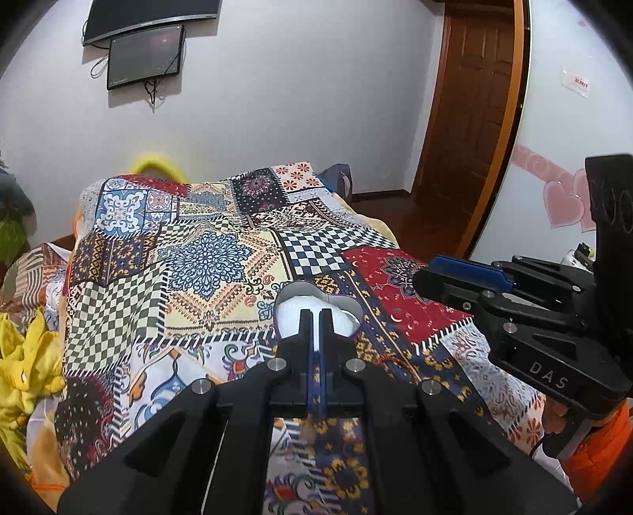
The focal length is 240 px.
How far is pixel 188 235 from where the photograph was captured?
41.9 centimetres

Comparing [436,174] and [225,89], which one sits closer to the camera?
[225,89]

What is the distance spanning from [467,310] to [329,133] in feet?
5.323

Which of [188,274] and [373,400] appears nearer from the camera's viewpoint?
[373,400]

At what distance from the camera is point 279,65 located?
41.60 inches

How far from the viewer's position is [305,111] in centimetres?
131.5

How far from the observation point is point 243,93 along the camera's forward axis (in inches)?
42.33

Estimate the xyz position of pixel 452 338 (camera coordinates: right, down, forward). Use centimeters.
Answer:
(16.5, 10.2, 25.2)

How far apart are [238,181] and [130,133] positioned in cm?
82.4

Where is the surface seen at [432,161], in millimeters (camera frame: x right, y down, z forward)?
(991, -810, 1818)

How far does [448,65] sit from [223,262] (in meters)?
2.212

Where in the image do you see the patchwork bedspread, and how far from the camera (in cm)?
[205, 262], 31.7 cm

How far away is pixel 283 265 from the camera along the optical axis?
34.0cm

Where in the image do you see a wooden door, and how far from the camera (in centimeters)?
[471, 111], 133.4 centimeters

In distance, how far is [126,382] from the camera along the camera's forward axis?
15.7 centimetres

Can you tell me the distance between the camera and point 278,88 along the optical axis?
3.751 ft

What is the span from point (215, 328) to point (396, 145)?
204.4 cm

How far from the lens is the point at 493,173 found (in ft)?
2.836

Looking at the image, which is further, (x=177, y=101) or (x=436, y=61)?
(x=436, y=61)
